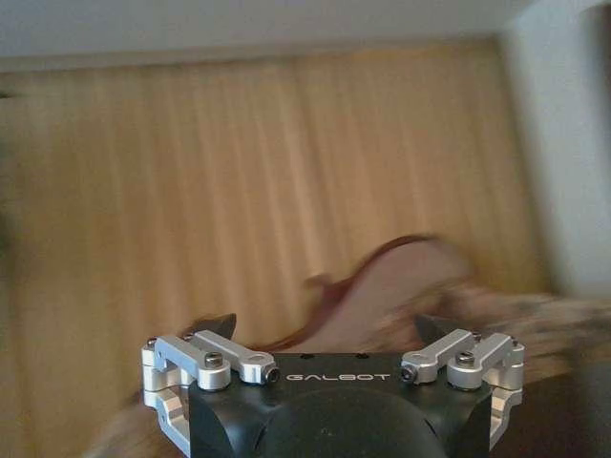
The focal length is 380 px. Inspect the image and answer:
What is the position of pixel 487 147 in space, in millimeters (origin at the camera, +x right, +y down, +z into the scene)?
(951, -458, 1977)

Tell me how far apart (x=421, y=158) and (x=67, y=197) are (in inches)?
64.40

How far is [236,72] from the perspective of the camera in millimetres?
1769

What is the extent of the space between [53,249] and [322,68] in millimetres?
1452

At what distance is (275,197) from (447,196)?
2.896 feet

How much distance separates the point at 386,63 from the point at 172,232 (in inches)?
52.96

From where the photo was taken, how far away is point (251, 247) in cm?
170.5

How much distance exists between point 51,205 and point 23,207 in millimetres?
98

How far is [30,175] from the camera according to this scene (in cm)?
152.3

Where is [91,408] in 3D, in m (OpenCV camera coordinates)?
(-0.880, 0.713, 1.518)

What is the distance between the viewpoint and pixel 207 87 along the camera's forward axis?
1.737 meters

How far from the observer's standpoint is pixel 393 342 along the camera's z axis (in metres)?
1.277

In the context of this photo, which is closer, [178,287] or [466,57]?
[178,287]

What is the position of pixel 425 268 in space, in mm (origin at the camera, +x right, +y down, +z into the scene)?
(458, 135, 1460)

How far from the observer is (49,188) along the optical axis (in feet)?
5.040

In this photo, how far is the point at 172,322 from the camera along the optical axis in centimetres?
162.4

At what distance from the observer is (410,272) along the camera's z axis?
4.753 ft

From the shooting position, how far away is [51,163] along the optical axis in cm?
155.0

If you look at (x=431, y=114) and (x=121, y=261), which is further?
(x=431, y=114)

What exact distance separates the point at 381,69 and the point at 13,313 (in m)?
1.967
